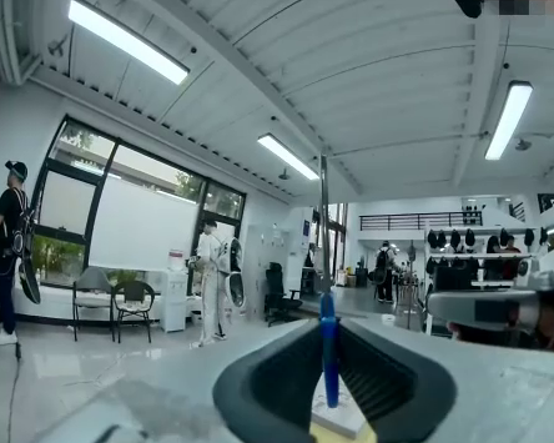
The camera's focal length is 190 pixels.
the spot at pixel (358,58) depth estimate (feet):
3.8
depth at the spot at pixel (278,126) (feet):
7.5
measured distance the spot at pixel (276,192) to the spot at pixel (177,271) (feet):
8.7
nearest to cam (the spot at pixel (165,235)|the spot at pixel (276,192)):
spot at pixel (165,235)
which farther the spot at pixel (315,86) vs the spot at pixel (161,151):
spot at pixel (161,151)
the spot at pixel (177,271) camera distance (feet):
8.4
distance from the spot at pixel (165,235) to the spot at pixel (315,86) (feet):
9.9
